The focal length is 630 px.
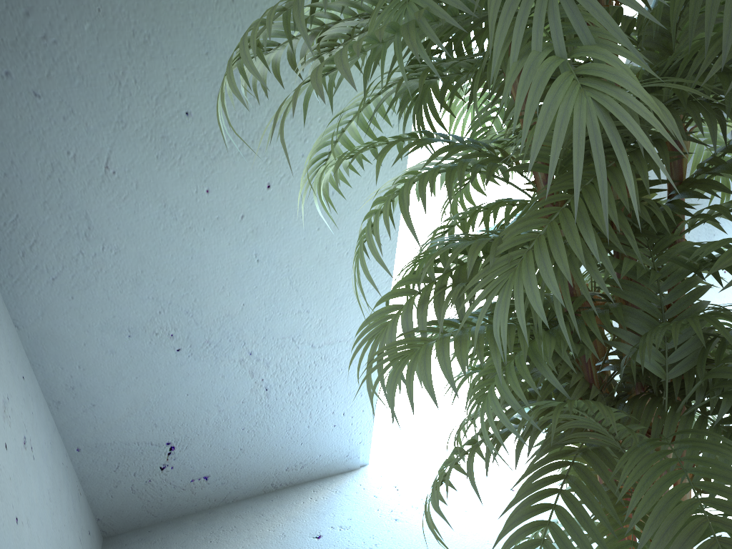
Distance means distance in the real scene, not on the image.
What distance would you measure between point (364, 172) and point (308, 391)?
0.93m

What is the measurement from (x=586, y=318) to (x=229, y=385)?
1576mm

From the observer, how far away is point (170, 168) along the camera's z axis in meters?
1.58

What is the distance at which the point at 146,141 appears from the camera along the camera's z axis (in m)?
1.52

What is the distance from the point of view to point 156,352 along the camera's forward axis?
1.96 metres

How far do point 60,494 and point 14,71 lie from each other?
1247 mm

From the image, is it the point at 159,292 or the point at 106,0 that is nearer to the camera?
the point at 106,0

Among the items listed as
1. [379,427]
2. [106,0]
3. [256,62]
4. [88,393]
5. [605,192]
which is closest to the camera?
[605,192]

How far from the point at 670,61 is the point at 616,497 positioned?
23.3 inches

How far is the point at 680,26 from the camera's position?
0.77m

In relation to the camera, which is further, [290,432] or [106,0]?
[290,432]

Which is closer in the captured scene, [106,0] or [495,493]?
[106,0]

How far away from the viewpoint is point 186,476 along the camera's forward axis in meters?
2.43

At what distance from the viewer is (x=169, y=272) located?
1785 mm

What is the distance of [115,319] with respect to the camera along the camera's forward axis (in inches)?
71.9

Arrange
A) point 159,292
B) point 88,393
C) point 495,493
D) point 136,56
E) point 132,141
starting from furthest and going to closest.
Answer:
1. point 495,493
2. point 88,393
3. point 159,292
4. point 132,141
5. point 136,56

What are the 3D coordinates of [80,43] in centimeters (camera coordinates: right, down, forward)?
(-60, -48, 133)

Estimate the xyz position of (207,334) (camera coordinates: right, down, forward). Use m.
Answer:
(-0.50, 0.19, 1.99)

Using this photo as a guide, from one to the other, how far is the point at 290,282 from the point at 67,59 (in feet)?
2.89

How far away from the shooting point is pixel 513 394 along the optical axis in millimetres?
1022

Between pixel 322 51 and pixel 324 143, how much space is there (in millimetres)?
158

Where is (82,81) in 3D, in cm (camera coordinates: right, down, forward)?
(-62, -42, 138)

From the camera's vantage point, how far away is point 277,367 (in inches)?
86.6
